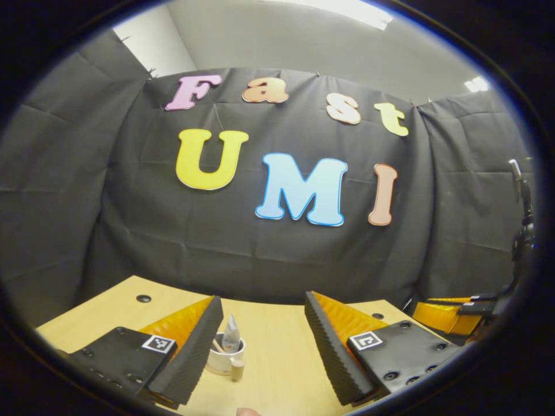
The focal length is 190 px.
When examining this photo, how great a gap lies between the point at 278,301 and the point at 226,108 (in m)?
1.152

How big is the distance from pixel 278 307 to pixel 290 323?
138 millimetres

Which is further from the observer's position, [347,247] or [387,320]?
[347,247]

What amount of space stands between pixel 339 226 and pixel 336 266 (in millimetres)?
218

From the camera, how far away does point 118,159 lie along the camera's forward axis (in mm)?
735

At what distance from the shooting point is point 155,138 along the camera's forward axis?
775 mm

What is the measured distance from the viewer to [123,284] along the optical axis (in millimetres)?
514

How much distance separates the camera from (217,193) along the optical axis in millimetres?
804

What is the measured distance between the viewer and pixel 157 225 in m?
0.764

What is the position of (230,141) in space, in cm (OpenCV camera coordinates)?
(-21.9, -36.6, 81.3)

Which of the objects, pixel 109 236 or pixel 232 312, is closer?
pixel 232 312

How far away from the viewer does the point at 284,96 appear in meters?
0.864

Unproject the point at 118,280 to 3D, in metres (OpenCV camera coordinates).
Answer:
(-0.929, 0.488, 0.706)

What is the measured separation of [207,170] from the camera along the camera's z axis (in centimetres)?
81.6

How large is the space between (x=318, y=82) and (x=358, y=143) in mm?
516

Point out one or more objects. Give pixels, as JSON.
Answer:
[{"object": "cup", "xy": [222, 360]}]

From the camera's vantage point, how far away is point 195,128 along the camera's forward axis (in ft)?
2.644

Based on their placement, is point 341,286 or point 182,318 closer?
point 182,318
